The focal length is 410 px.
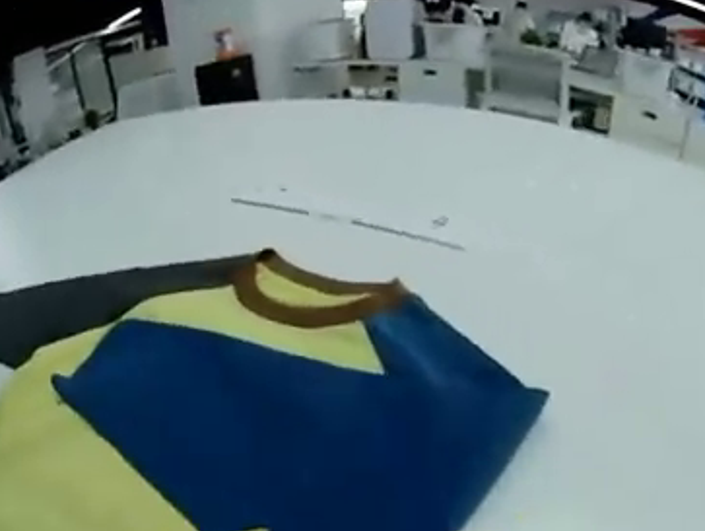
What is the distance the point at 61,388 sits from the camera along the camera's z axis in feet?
0.75

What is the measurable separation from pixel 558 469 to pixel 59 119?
19.757ft

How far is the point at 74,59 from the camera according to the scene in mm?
4109

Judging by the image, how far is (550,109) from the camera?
1.83 m

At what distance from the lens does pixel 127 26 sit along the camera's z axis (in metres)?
4.27

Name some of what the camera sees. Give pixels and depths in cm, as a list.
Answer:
- thin white strip [346,220]: 40.7 cm
- sleeve [305,430]: 19.7 cm
- collar [315,298]: 29.8 cm

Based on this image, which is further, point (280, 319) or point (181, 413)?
point (280, 319)

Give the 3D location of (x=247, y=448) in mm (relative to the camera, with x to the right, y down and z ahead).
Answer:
(-54, 92, 190)

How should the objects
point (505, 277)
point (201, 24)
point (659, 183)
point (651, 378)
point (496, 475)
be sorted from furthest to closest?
1. point (201, 24)
2. point (659, 183)
3. point (505, 277)
4. point (651, 378)
5. point (496, 475)

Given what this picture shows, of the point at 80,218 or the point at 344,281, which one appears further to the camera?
the point at 80,218

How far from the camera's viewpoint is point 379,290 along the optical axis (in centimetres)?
29.6

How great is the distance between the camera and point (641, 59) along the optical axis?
1480 millimetres

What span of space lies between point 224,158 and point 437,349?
1.793ft

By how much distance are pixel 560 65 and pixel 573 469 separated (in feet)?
6.84

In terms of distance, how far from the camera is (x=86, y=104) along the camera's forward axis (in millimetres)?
4443

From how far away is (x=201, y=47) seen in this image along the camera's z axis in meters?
2.72

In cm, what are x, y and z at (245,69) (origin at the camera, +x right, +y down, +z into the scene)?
(-71.8, -140.0, 258.4)

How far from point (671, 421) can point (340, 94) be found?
296.0 centimetres
